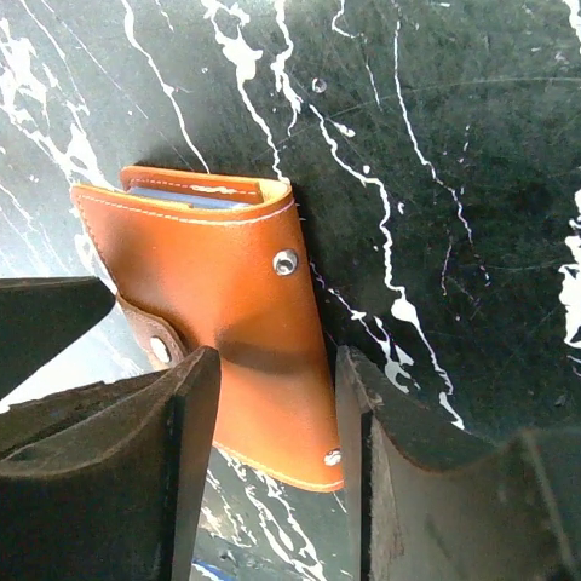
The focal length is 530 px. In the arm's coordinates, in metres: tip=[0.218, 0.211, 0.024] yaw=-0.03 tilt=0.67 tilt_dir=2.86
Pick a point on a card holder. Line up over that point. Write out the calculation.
Card holder: at (206, 259)
Spot straight below the gripper: (274, 358)
Offset right in the image: about -0.015 m
Offset up in the image: about 0.032 m
Image right, in the arm's axes = (cos(yaw), sin(yaw)) = (cos(-0.03), sin(-0.03)) = (1.000, -0.030)
Image up, in the arm's axes = (-sin(yaw), cos(yaw)) = (0.030, 1.000)
Move = offset right * image right + offset up * image up = -0.015 * (1.000, -0.030) + 0.032 * (0.030, 1.000) = (-0.014, 0.032) m
New position = tip + move = (0.218, 0.211) + (-0.014, 0.032) = (0.204, 0.243) m
Distance to move = sqrt((-0.014)^2 + 0.032^2) = 0.035 m
Lined up before moving (within 0.02 m)? 0.035 >= 0.02, so no
